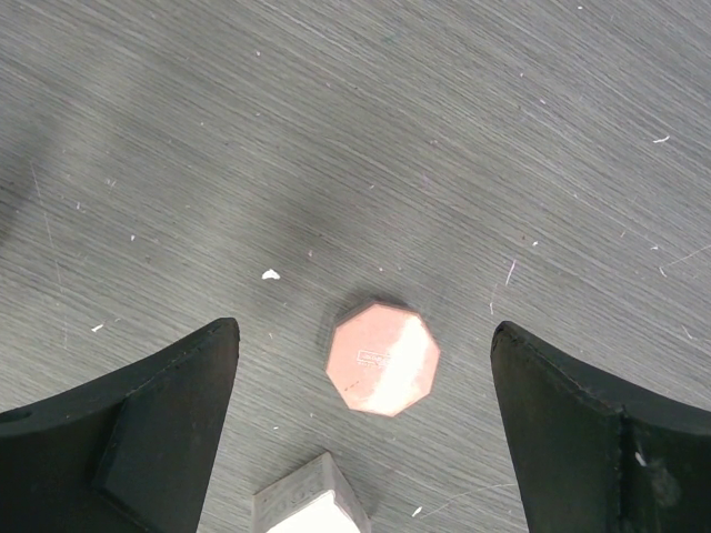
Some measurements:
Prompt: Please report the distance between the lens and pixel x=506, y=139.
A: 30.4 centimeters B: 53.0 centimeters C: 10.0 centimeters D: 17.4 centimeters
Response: A

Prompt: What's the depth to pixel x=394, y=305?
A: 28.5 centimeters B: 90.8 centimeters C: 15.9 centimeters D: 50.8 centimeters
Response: A

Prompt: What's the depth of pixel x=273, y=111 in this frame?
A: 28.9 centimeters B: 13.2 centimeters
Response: A

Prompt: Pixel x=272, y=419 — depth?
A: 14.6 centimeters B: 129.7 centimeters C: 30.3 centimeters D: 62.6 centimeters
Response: C

